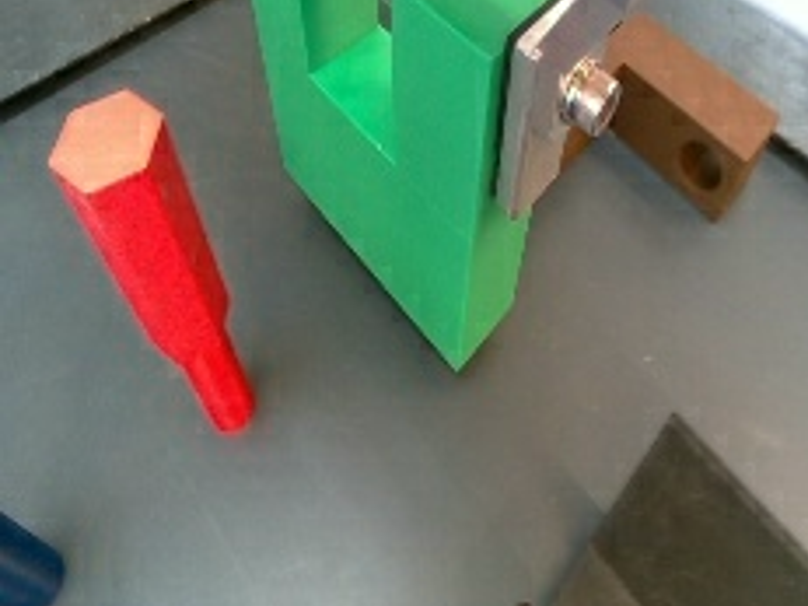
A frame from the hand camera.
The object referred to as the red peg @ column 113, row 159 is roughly 3.9 inches long.
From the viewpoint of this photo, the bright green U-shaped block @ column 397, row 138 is 6.3 inches away.
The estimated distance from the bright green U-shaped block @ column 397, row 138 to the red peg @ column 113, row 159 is 2.9 inches.
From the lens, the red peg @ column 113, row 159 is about 4.4 inches away.
